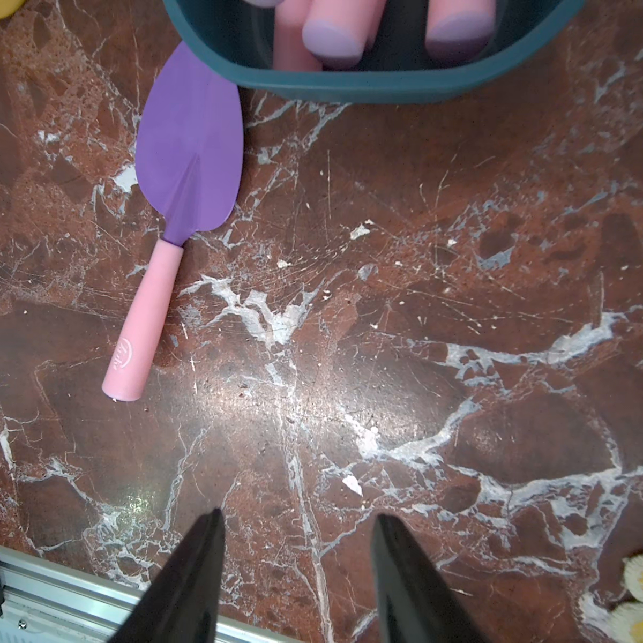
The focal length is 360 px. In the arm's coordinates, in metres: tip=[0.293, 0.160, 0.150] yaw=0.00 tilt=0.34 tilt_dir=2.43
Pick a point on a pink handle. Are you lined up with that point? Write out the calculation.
Pink handle: pixel (144, 320)
Spot straight below the gripper: (357, 352)
Offset right in the image ≈ -0.134 m
Offset up in the image ≈ 0.017 m
Image right, in the arm's axes = (cos(yaw), sin(yaw)) = (cos(0.00), sin(0.00)) = (1.000, 0.000)
Image up, in the arm's axes = (-sin(yaw), cos(yaw)) = (0.000, 1.000)
Move = offset right × image right + offset up × image up = -0.134 × (1.000, 0.000) + 0.017 × (0.000, 1.000) = (-0.134, 0.017) m
Target = tip + move = (0.293, 0.160) + (-0.134, 0.017) = (0.159, 0.177) m
Length of the move = √((-0.134)² + 0.017²) = 0.135 m
Lined up (within 0.02 m)? 0.135 ≥ 0.02, so no
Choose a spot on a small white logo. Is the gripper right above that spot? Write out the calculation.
Small white logo: pixel (123, 351)
Spot straight below the gripper: (357, 352)
Offset right in the image ≈ -0.146 m
Offset up in the image ≈ -0.001 m
Image right, in the arm's axes = (cos(yaw), sin(yaw)) = (cos(0.00), sin(0.00)) = (1.000, 0.000)
Image up, in the arm's axes = (-sin(yaw), cos(yaw)) = (0.000, 1.000)
Move = offset right × image right + offset up × image up = -0.146 × (1.000, 0.000) + (-0.001) × (0.000, 1.000) = (-0.146, -0.001) m
Target = tip + move = (0.293, 0.160) + (-0.146, -0.001) = (0.147, 0.159) m
Length of the move = √((-0.146)² + (-0.001)²) = 0.146 m
Lined up (within 0.02 m)? 0.146 ≥ 0.02, so no
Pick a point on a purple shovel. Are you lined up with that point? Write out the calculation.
Purple shovel: pixel (191, 124)
Spot straight below the gripper: (357, 352)
Offset right in the image ≈ -0.102 m
Offset up in the image ≈ 0.127 m
Image right, in the arm's axes = (cos(yaw), sin(yaw)) = (cos(0.00), sin(0.00)) = (1.000, 0.000)
Image up, in the arm's axes = (-sin(yaw), cos(yaw)) = (0.000, 1.000)
Move = offset right × image right + offset up × image up = -0.102 × (1.000, 0.000) + 0.127 × (0.000, 1.000) = (-0.102, 0.127) m
Target = tip + move = (0.293, 0.160) + (-0.102, 0.127) = (0.191, 0.287) m
Length of the move = √((-0.102)² + 0.127²) = 0.163 m
Lined up (within 0.02 m)? 0.163 ≥ 0.02, so no
